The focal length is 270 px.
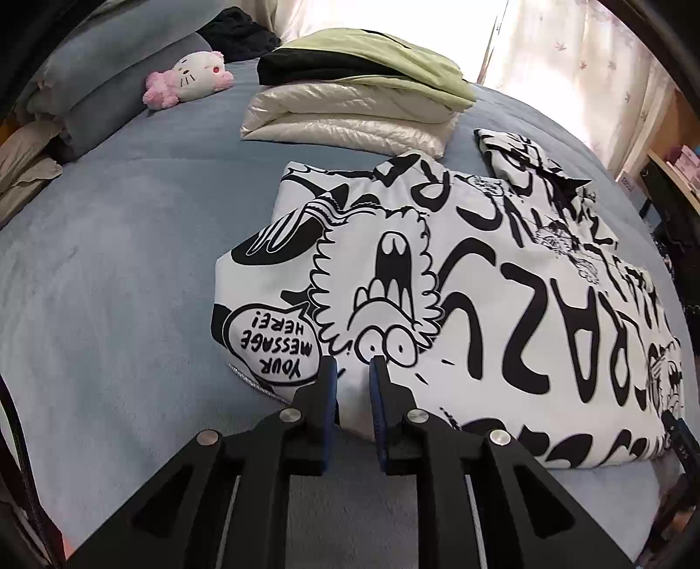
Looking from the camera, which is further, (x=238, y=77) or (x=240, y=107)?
(x=238, y=77)

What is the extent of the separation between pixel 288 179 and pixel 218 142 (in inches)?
8.77

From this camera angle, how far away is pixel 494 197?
0.770 feet

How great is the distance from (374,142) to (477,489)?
1.051 feet

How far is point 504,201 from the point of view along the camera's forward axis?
0.24 metres

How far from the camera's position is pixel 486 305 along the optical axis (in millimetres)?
155

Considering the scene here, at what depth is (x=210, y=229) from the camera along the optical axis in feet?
0.73

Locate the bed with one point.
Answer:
[110,263]

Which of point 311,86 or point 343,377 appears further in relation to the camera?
point 311,86

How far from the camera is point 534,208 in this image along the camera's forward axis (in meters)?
0.26

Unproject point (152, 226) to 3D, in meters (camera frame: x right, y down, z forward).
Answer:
(-0.207, -0.066, 0.219)

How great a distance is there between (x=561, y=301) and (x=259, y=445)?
21.4 cm

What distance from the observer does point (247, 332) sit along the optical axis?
12.0 centimetres

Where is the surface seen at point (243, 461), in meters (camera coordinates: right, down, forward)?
(-0.030, 0.048, 0.059)

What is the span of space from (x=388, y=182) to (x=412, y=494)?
0.23 m

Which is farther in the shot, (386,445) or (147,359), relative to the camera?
(147,359)

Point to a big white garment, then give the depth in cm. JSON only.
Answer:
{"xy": [503, 272], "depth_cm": 17.2}

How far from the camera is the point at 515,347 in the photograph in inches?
5.45

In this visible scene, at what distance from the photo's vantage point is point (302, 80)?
24.3cm
